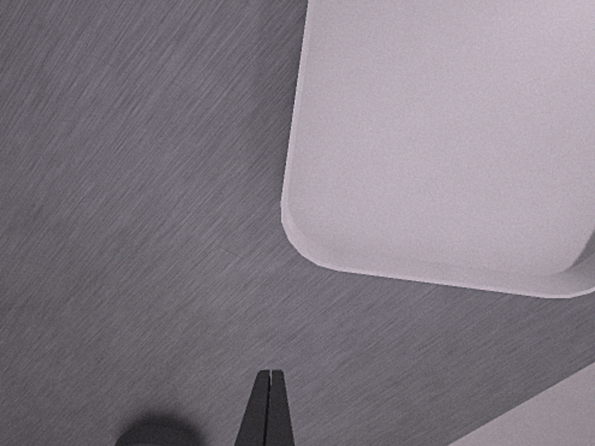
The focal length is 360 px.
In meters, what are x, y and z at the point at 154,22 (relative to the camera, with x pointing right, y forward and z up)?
(-0.081, 0.198, 0.114)

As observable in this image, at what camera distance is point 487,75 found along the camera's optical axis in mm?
205

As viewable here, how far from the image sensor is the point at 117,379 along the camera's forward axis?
1.056 feet

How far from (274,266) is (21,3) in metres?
0.221

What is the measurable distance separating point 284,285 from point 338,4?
191 mm

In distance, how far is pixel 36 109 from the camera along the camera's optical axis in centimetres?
22.0

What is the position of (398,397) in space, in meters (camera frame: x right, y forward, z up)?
(0.090, 0.327, -0.155)

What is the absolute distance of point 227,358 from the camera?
1.016ft

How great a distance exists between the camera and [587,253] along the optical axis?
25.7 cm

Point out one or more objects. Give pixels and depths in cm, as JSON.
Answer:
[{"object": "tray", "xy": [506, 78], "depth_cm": 20.6}]

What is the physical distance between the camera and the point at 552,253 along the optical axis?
0.257 meters

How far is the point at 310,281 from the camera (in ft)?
0.900

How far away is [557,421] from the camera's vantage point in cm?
154.5

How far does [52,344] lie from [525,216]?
15.07 inches
